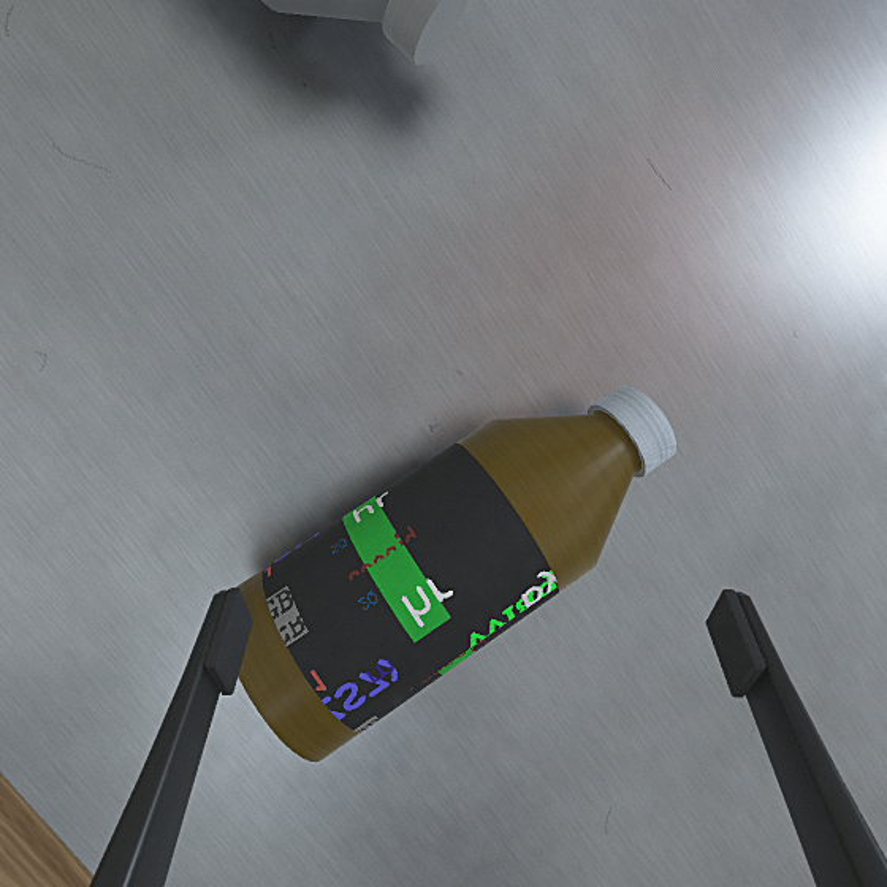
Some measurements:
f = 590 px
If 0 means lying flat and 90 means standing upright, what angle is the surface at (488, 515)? 21 deg
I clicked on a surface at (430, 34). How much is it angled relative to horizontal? 89 deg
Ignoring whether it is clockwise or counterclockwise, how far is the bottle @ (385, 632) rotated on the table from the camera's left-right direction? 33 deg
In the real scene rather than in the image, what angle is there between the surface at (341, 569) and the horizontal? 43 deg
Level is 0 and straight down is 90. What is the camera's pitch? 81 deg
